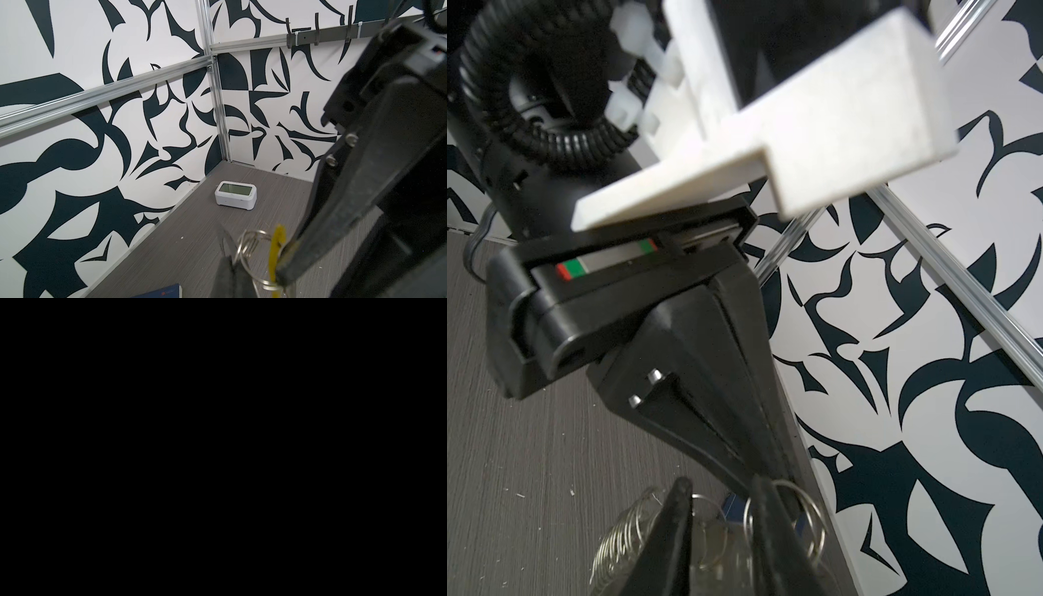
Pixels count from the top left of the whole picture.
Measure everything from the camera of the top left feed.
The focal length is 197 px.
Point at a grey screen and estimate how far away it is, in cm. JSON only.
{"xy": [235, 189], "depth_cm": 67.9}
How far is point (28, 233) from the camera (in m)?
0.416
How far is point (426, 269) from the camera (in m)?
0.060
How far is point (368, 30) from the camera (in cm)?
49.2
